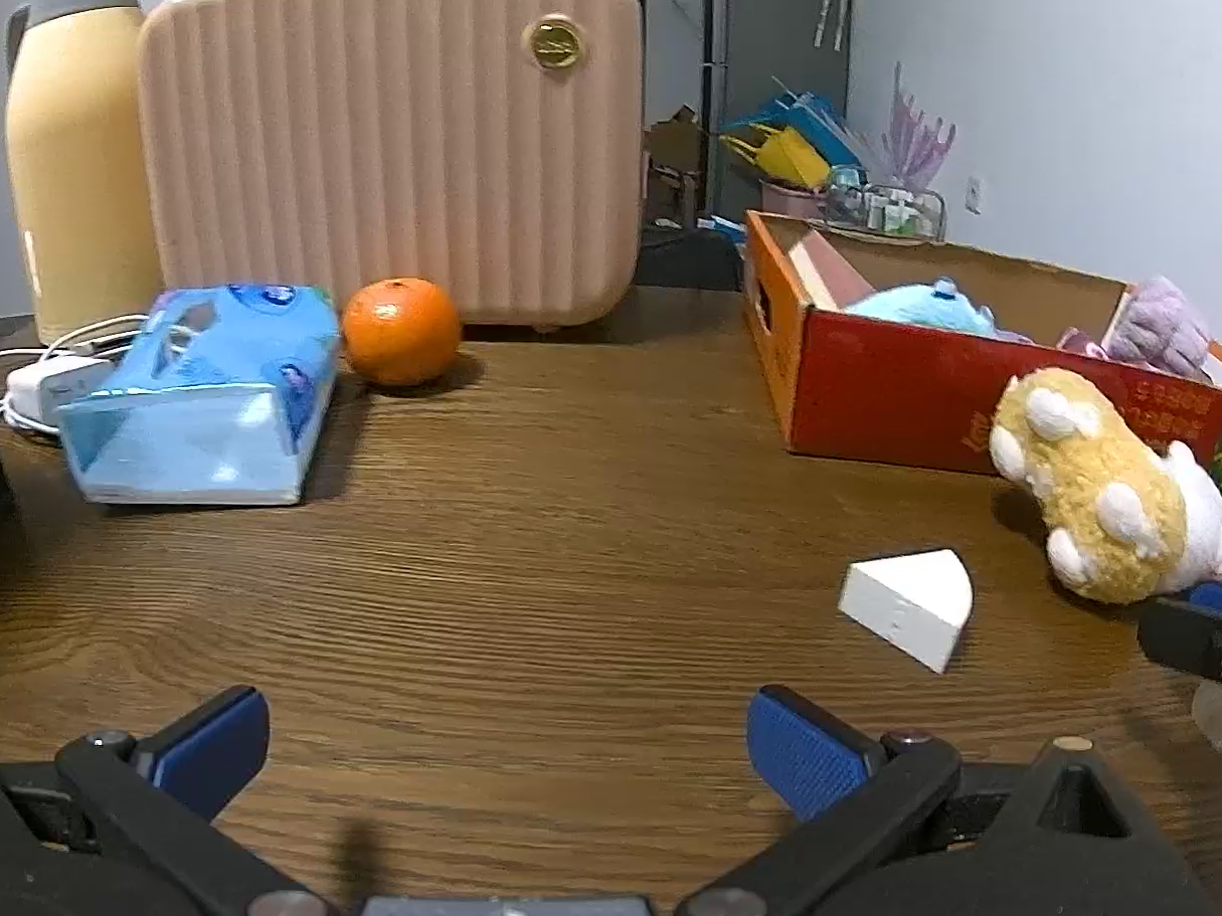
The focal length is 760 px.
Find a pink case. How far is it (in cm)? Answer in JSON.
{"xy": [394, 148], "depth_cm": 38.1}
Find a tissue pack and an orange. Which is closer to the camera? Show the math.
Tissue pack: at (203, 399), depth ≈ 26.9 cm
Orange: at (404, 329), depth ≈ 36.5 cm
Compare the depths: 26.9 < 36.5
Closer to the camera: tissue pack
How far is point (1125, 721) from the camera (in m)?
0.181
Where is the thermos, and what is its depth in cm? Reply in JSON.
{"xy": [77, 168], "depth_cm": 40.9}
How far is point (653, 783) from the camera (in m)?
0.185
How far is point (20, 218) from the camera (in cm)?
43.1
